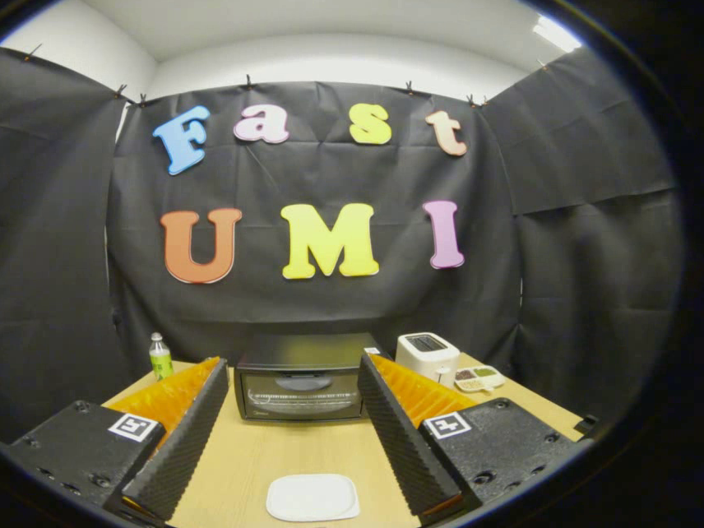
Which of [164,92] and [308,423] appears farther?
[164,92]

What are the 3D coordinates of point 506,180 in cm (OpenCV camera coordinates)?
(82.9, -47.5, 116.7)

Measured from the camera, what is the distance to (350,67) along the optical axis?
1.155 meters

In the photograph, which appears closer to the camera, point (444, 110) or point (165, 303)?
point (165, 303)

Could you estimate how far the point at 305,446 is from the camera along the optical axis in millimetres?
422

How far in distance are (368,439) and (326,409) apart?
12.7 cm

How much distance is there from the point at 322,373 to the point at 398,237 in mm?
682

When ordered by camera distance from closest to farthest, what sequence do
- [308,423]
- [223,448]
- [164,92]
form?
[223,448], [308,423], [164,92]

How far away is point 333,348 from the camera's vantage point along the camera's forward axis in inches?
23.53

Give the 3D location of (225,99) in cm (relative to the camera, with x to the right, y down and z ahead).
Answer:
(-53.1, -89.0, 92.6)

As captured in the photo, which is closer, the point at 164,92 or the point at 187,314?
the point at 187,314

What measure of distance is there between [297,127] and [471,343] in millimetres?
1289

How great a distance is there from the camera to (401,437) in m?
0.077

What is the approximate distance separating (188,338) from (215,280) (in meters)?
0.265

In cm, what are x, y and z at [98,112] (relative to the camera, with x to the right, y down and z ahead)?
(-100.2, -76.6, 54.8)

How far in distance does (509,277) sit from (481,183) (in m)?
0.506

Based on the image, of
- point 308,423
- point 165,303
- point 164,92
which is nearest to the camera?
point 308,423

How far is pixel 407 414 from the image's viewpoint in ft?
0.283

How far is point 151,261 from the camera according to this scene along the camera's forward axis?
2.565ft

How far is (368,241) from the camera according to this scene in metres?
0.991

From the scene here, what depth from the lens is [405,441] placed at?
0.073 metres

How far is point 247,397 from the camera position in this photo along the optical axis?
46.3cm

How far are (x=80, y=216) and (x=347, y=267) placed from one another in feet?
3.364
